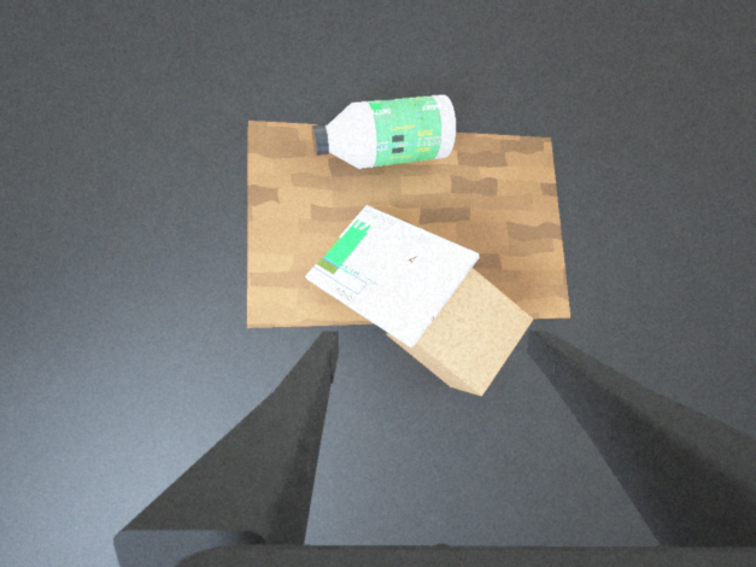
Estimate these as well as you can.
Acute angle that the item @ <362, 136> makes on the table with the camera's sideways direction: 12°
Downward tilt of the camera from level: 76°
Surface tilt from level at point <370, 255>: 36°
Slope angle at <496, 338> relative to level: 0°
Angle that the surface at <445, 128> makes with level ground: 30°
